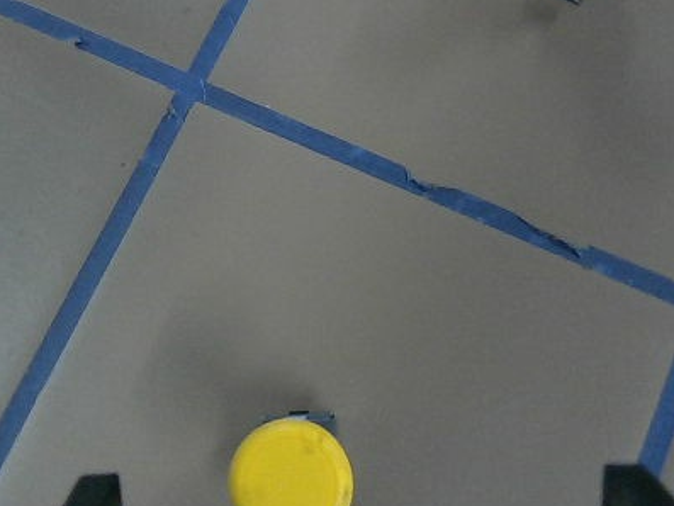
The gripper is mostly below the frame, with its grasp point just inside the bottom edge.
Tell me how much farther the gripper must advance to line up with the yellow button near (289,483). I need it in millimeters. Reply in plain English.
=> The forward distance from the fingertips along the gripper's pointing direction to the yellow button near (289,483) is 78 millimeters.
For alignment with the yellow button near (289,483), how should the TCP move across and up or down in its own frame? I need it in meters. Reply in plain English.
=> To center the yellow button near (289,483) on the tool axis, the gripper moves 0.015 meters left and 0.036 meters down.
